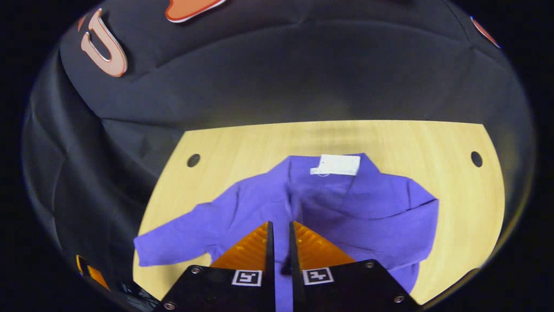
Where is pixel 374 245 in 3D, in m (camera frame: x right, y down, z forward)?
(0.165, 0.172, 0.221)

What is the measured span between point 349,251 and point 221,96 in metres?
0.438

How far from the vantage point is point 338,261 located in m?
0.078

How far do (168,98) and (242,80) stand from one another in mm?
227

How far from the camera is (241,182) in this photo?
385 millimetres

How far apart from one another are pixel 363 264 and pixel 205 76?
1.262ft

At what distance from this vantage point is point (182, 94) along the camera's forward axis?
1.156 ft

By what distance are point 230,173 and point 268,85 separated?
0.836ft

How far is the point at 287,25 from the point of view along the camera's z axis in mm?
174

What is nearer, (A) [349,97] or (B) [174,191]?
(A) [349,97]

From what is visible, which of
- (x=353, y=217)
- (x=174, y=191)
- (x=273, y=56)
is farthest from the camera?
(x=174, y=191)

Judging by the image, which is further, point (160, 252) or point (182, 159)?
point (182, 159)

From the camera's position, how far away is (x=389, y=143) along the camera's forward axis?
35.8 cm

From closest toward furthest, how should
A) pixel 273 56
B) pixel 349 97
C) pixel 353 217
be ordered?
pixel 273 56
pixel 353 217
pixel 349 97

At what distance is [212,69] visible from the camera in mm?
273

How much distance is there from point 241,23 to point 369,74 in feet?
0.763

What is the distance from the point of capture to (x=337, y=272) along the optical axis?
62mm

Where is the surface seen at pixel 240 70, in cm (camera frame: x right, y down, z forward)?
(-6.7, -17.7, 27.8)

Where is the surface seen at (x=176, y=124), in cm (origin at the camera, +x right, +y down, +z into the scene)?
(-34.7, -12.3, 51.5)

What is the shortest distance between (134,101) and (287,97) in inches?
18.00

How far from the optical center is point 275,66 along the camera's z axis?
262 millimetres

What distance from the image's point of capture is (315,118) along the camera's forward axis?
0.431 metres

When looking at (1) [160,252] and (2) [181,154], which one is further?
(2) [181,154]
